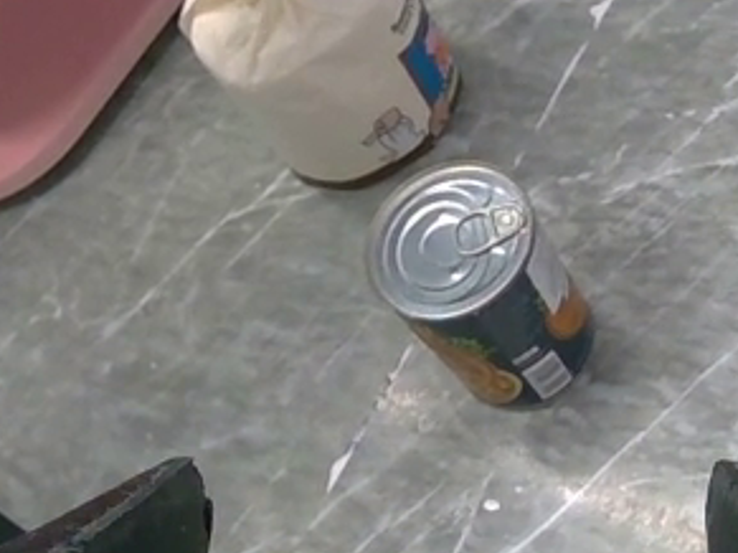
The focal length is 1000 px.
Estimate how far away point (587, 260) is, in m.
0.512
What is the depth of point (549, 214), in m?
0.531
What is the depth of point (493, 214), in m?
0.412
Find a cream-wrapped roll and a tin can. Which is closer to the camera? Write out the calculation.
Cream-wrapped roll: at (303, 13), depth ≈ 48.1 cm
Tin can: at (465, 265), depth ≈ 40.8 cm
Comparison: 40.8 < 48.1
Answer: tin can
